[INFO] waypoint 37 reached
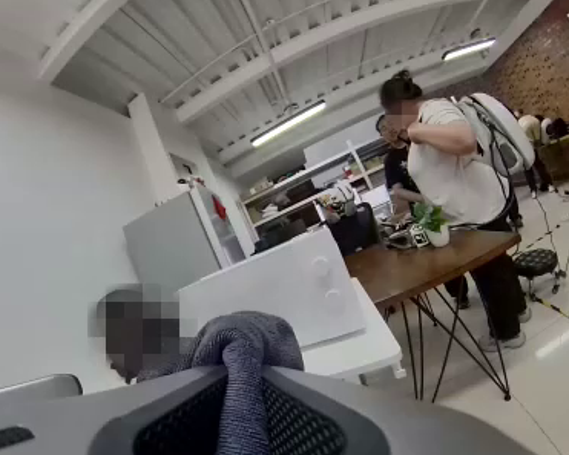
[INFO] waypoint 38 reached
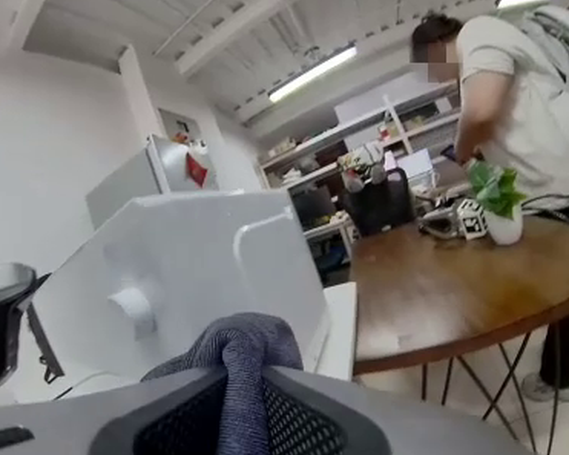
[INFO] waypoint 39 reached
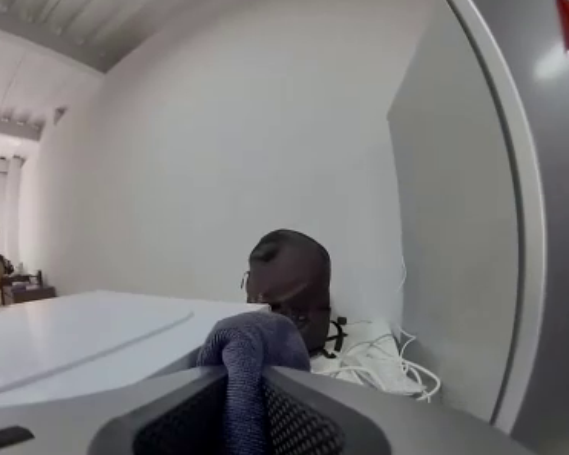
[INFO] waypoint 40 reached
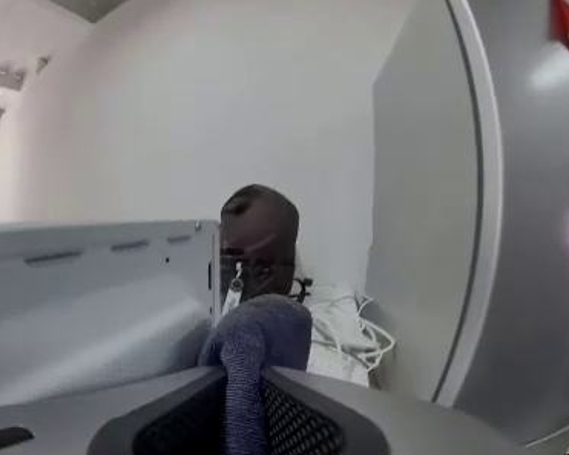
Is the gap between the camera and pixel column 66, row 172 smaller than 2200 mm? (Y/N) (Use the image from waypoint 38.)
Y.
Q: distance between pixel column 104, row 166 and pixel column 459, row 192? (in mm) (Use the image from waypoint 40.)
Around 1559 mm.
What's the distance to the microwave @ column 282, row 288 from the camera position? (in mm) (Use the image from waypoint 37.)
Around 514 mm.
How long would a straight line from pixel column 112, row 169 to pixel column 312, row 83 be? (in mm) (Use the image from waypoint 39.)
Around 1349 mm.
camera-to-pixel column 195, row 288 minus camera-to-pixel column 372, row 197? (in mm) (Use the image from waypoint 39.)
Around 215 mm.
